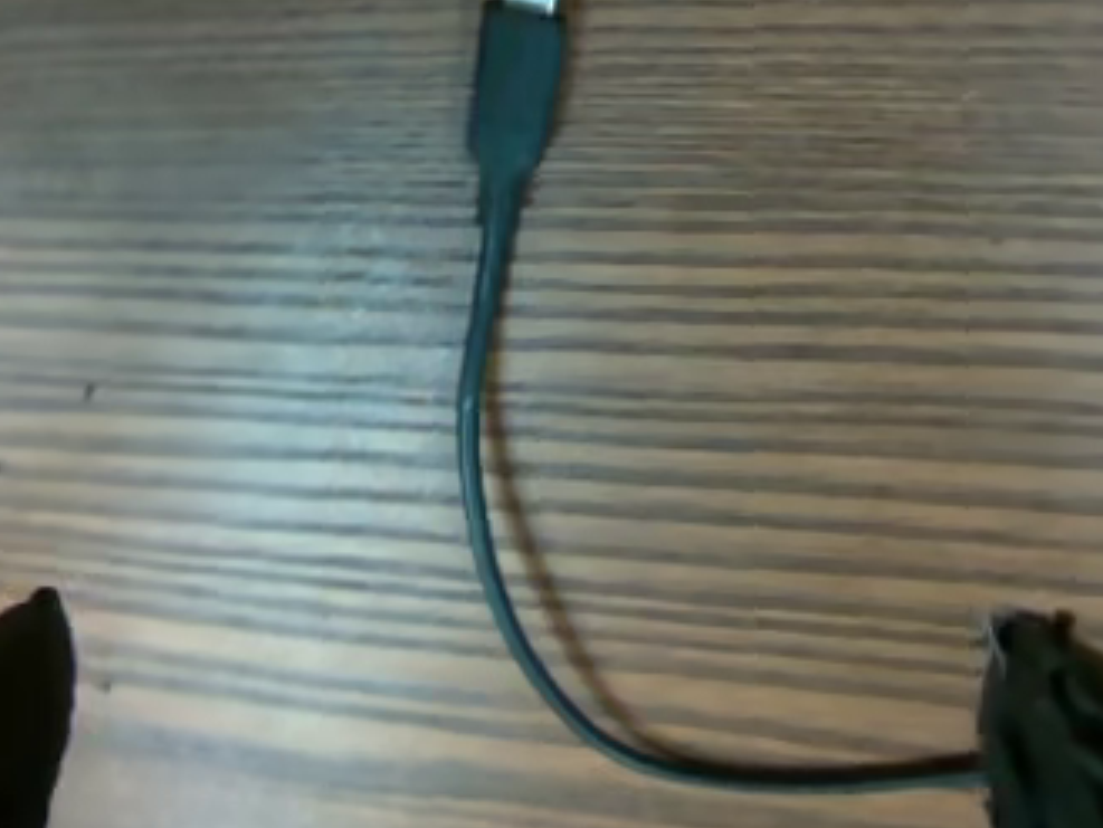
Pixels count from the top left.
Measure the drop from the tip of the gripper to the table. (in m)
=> 0.084 meters
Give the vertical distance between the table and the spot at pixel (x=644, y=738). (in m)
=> 0.000 meters
